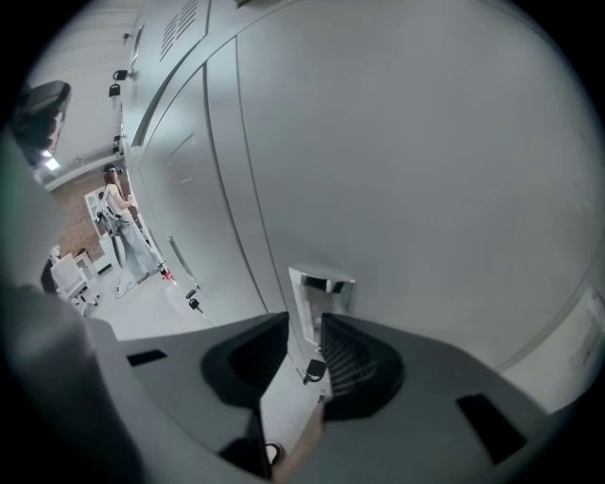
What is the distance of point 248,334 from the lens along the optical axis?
65 mm

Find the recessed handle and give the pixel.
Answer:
(319, 286)

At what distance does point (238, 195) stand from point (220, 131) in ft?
0.138

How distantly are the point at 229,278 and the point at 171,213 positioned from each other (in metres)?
0.126

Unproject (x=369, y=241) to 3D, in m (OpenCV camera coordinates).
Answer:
(0.029, 0.000, 0.060)

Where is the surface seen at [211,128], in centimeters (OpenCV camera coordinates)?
(-6.0, -7.4, 6.8)

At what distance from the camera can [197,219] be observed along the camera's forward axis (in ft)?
0.403

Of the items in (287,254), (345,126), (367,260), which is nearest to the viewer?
(345,126)

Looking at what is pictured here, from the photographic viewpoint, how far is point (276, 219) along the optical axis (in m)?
0.081

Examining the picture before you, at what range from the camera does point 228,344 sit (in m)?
0.053

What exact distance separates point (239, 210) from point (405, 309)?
120mm

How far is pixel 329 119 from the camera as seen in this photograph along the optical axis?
0.045 m

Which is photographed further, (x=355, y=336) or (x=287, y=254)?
(x=287, y=254)

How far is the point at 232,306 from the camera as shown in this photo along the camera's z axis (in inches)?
7.75

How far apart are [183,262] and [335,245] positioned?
29.2 cm

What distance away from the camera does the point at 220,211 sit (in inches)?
3.88

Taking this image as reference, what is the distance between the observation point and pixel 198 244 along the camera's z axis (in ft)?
0.481

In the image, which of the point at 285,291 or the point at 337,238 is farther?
the point at 285,291
